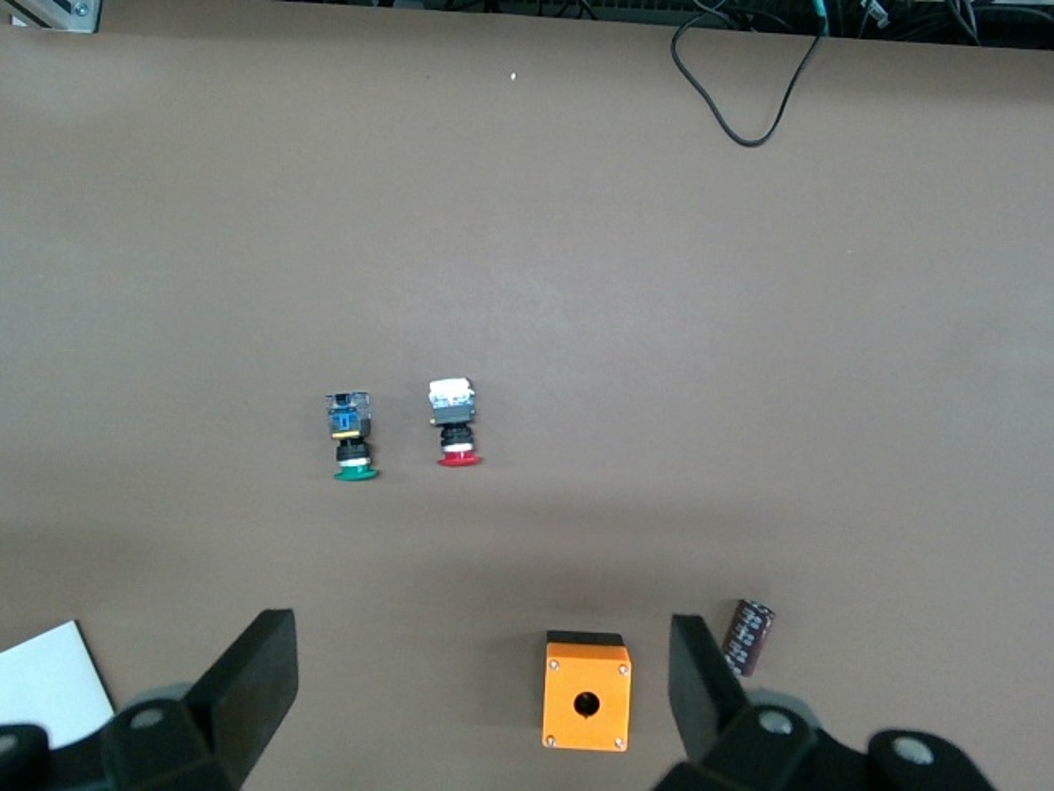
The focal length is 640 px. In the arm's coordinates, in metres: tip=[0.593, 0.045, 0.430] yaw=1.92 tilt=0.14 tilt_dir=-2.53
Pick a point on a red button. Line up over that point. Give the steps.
Red button: pixel (453, 421)
Spot straight below the gripper: (532, 470)
Offset right in the image ~ -0.070 m
Offset up in the image ~ 0.048 m
Image right, in the arm's axes = (cos(yaw), sin(yaw)) = (cos(1.92), sin(1.92)) = (-0.342, 0.940)
Image up, in the arm's axes = (-sin(yaw), cos(yaw)) = (-0.940, -0.342)
Move = offset right * image right + offset up * image up = -0.070 * (-0.342, 0.940) + 0.048 * (-0.940, -0.342) = (-0.021, -0.082) m
Target = tip + move = (0.593, 0.045) + (-0.021, -0.082) = (0.572, -0.037) m
Distance to move = sqrt((-0.021)**2 + (-0.082)**2) = 0.085 m
Lined up before moving (within 0.02 m)? 0.085 >= 0.02, so no
